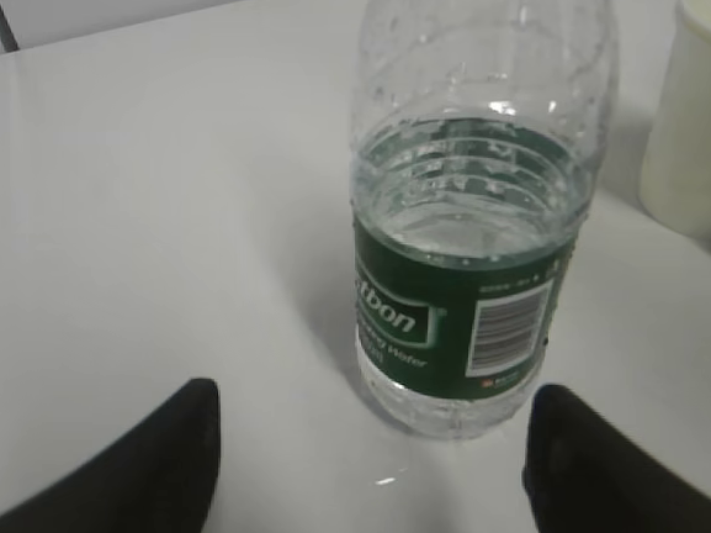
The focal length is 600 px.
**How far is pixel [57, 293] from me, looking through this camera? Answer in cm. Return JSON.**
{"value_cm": 23.9}

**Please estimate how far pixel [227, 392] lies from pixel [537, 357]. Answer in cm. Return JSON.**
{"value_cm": 10.0}

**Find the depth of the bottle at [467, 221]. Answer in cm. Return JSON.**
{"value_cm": 12.4}

